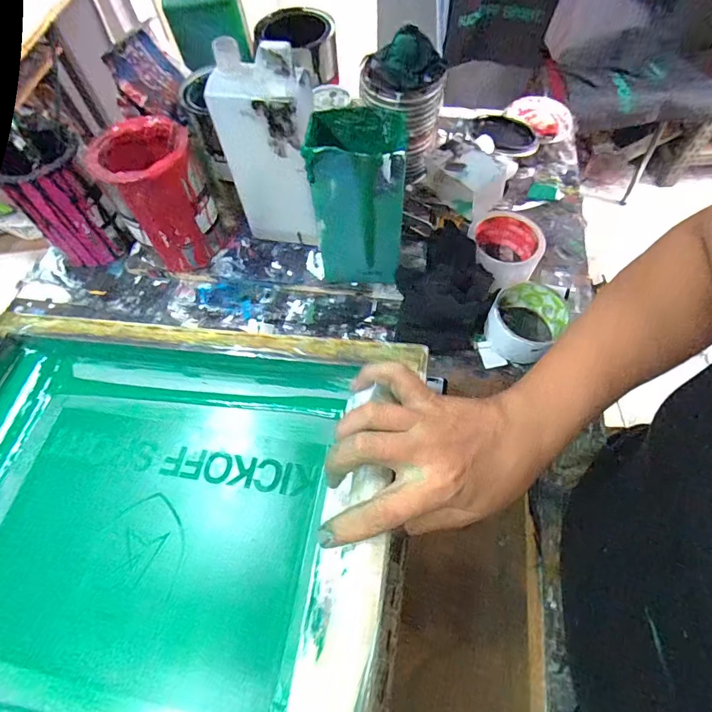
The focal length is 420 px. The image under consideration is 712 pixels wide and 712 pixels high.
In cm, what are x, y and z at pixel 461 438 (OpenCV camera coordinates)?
(6.9, 5.4, 27.2)

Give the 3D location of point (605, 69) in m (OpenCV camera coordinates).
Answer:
(0.800, -0.921, 1.337)

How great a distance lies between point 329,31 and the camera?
553 mm

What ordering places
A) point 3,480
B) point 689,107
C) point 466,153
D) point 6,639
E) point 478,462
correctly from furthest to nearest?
point 689,107 → point 466,153 → point 3,480 → point 6,639 → point 478,462

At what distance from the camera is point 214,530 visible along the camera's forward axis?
0.38m

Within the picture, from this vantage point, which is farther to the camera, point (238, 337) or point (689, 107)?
point (689, 107)

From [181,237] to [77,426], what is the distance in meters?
0.24

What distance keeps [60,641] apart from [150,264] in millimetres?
421

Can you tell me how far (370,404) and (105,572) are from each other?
0.31 metres

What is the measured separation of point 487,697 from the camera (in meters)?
0.42

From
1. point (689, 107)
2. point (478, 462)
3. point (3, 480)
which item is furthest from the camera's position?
point (689, 107)

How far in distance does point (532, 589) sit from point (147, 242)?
559 millimetres

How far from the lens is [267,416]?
42.4 centimetres

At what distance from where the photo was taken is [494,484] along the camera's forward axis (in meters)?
0.27

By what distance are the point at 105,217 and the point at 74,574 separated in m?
0.42

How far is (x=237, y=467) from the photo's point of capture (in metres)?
0.40

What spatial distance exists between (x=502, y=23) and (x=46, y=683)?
186.5cm

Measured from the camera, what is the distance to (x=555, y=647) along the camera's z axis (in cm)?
35.1

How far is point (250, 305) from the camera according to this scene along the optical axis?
0.54 m

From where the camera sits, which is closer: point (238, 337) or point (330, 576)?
point (330, 576)

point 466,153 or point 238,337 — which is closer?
point 238,337

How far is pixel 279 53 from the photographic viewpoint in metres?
0.38

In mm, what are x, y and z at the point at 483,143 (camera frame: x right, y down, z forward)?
(173, -288, 564)
